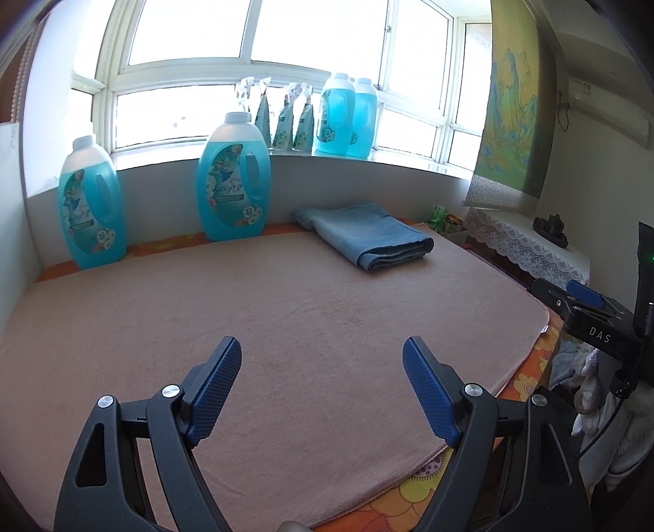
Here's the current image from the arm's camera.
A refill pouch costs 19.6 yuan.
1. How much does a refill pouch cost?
A refill pouch costs 19.6 yuan.
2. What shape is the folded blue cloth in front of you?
It is folded into a flat, roughly rectangular shape.
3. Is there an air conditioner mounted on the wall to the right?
Yes, there is.
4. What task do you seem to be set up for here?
It looks like I'm set up to handle or arrange the detergent-style bottles and folded cloth by the window.
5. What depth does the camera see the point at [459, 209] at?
The depth is 40.5 inches.
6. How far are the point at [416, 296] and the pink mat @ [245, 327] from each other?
Looks like 11.7 inches.
